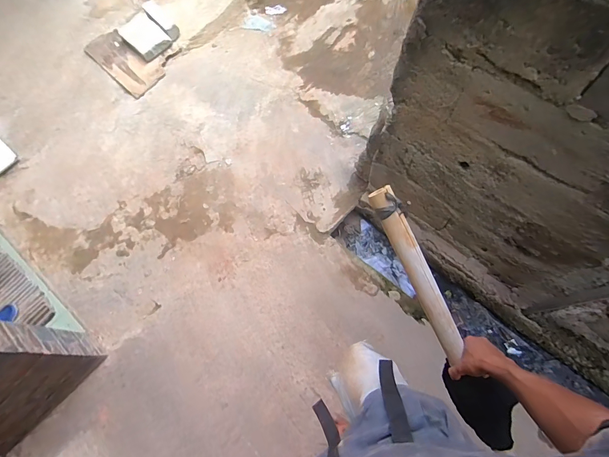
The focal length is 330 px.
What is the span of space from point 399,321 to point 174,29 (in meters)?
2.11

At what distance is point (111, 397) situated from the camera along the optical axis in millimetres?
1377

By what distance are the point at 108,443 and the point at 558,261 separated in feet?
5.81

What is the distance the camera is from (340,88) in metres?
1.98

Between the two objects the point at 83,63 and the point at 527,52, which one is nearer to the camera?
the point at 527,52

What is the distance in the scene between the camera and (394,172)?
1339 mm

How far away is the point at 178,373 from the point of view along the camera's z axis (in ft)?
4.61

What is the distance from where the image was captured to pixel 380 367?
30.58 inches

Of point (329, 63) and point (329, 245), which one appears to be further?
point (329, 63)

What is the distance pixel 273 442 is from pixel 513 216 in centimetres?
120.5

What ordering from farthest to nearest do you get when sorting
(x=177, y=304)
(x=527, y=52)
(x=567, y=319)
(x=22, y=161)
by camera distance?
(x=22, y=161)
(x=177, y=304)
(x=567, y=319)
(x=527, y=52)

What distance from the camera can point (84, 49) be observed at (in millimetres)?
2109

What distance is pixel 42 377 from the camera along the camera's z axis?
3.982 ft

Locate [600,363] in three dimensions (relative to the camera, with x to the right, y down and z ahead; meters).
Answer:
(1.188, 0.544, 1.304)

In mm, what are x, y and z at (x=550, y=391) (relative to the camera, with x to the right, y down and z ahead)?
(352, 233, 465)

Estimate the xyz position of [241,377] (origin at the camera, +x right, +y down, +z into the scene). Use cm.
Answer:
(-26.1, 62.3, 138.6)

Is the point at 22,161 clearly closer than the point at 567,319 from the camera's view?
No

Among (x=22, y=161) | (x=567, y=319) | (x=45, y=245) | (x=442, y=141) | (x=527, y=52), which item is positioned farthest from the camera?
(x=22, y=161)

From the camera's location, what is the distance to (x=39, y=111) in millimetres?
2024

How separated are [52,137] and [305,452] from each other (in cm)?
213.8

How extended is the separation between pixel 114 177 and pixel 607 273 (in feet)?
7.07

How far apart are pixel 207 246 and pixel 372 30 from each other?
1.68 m

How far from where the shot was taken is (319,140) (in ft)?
5.90
